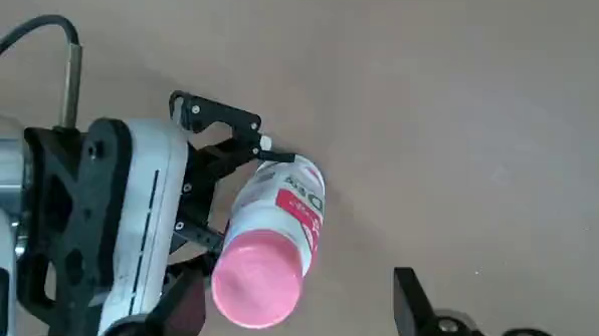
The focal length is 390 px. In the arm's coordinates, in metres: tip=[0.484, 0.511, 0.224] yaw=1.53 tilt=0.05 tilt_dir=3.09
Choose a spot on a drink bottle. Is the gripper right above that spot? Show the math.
Drink bottle: at (286, 208)
Spot straight below the gripper: (304, 257)
Error right in the picture ~ -0.010 m
Error up in the picture ~ 0.016 m
Picture right, in the arm's axes = (cos(yaw), sin(yaw)) = (cos(1.53), sin(1.53)) = (0.041, 0.999)
Picture up, in the arm's axes = (-sin(yaw), cos(yaw)) = (-0.999, 0.041)
Move = error right * picture right + error up * picture up = -0.010 * (0.041, 0.999) + 0.016 * (-0.999, 0.041) = (-0.016, -0.009) m
New position = tip + move = (0.484, 0.511) + (-0.016, -0.009) = (0.468, 0.502) m
Length of the move = sqrt((-0.016)**2 + (-0.009)**2) = 0.018 m
Lined up (within 0.02 m)? 0.018 < 0.02, so yes
